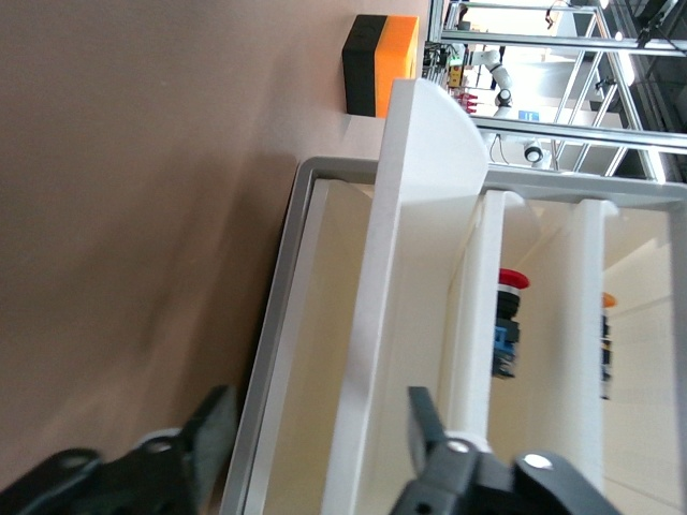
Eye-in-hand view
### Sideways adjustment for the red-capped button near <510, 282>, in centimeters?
Something like 13.0 cm right.

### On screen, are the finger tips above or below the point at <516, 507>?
The finger tips appear above the point at <516, 507> in the picture.

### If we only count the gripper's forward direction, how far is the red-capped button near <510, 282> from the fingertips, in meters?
0.144 m in the pointing direction.

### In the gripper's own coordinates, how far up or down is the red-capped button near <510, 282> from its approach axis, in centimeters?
Move the gripper 3.5 cm up.

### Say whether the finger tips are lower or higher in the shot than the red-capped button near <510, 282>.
In the shot, the finger tips appear lower than the red-capped button near <510, 282>.

